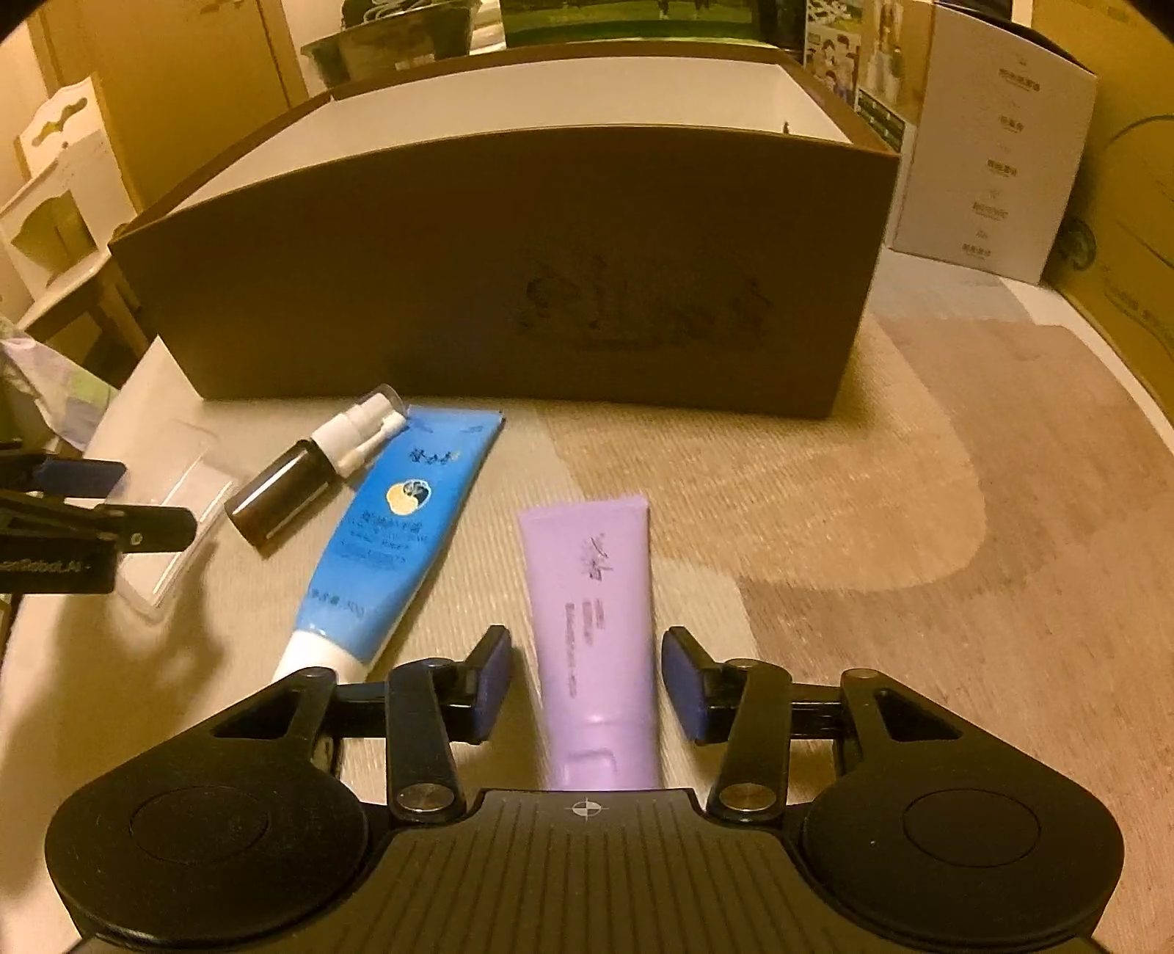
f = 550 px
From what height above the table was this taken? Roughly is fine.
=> around 0.16 m
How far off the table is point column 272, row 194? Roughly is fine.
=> around 0.11 m
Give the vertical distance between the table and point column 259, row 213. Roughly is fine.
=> around 0.11 m
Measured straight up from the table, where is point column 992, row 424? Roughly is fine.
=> around 0.00 m
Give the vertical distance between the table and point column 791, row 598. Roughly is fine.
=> around 0.00 m
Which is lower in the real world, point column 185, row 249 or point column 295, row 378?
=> point column 295, row 378
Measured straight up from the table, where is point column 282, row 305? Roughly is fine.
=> around 0.06 m
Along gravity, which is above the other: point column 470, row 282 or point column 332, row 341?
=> point column 470, row 282
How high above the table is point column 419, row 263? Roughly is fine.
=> around 0.07 m
